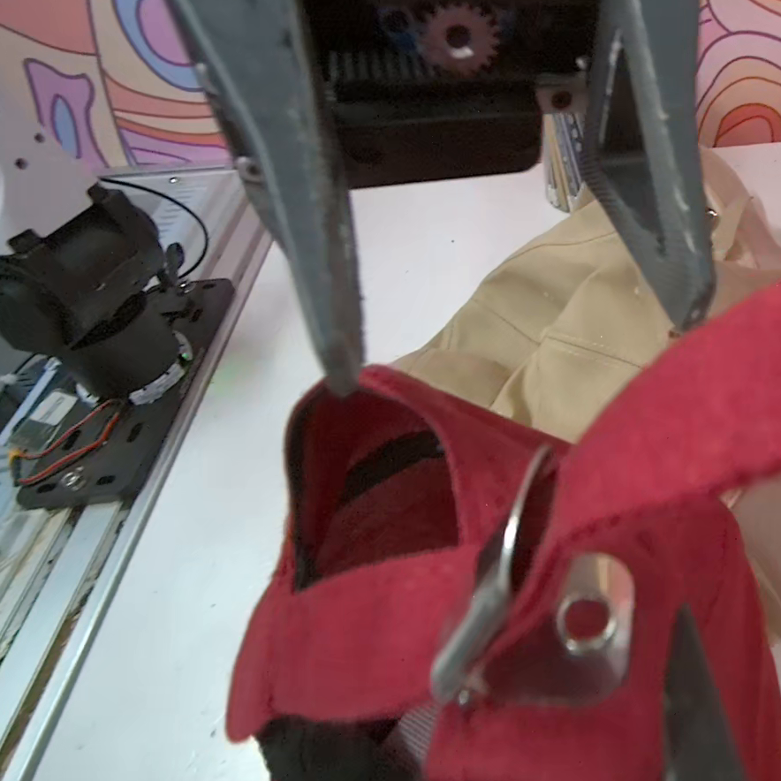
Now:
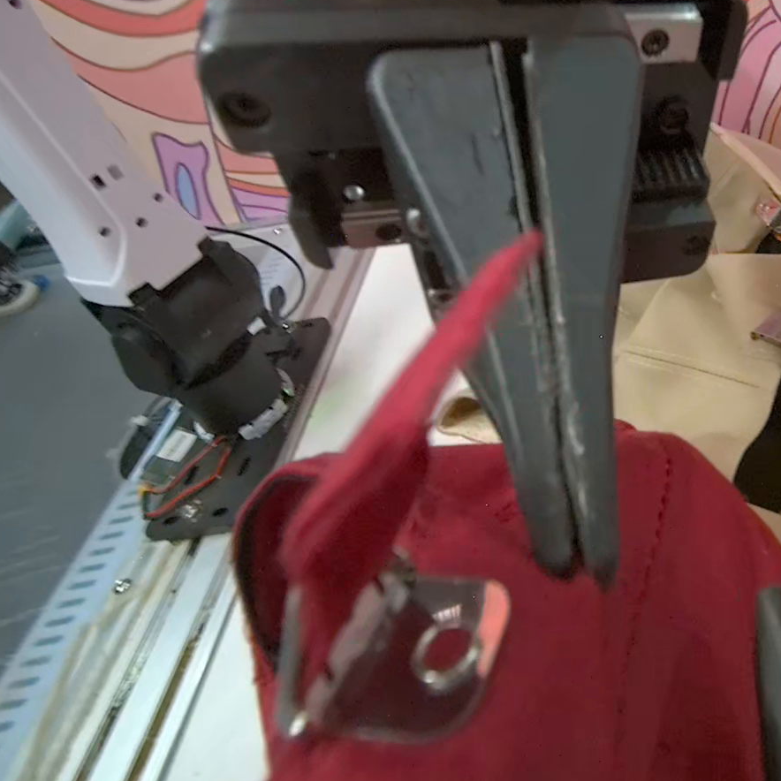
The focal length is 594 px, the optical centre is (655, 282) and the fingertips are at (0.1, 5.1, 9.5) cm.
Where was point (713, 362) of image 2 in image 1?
[632, 353]
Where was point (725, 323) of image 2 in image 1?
[646, 318]
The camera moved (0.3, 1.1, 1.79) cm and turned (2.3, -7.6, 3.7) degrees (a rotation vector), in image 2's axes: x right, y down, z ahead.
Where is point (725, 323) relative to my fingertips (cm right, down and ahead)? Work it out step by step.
Same point in image 1: (646, 318)
Lens distortion: small
Without the rotation = (646, 318) rotated by (-2.3, 7.6, -3.7) degrees = (728, 340)
Parallax in y = 340 - 323 = 17 px
Pixels from centre = 340 - 282 = 58 px
Depth = (focal length * move down - pixels from centre * move ahead) / parallax = (594 * 1.1 - 58 * 1.79) / 17 = (653.4 - 103.82) / 17 = 549.58 / 17 = 32.3 cm
Right of the camera = (x - centre x) * depth / focal length = (725 - 655) * 32.3 / 594 = 3.8 cm
Down from the camera = (y - centre y) * depth / focal length = (323 - 282) * 32.3 / 594 = 2.2 cm
Offset = (right, down, depth) - fingertips = (3.8, 2.2, 32.3) - (0.1, 5.1, 9.5) = (3.7, -2.9, 22.8) cm
Between the fingers? no
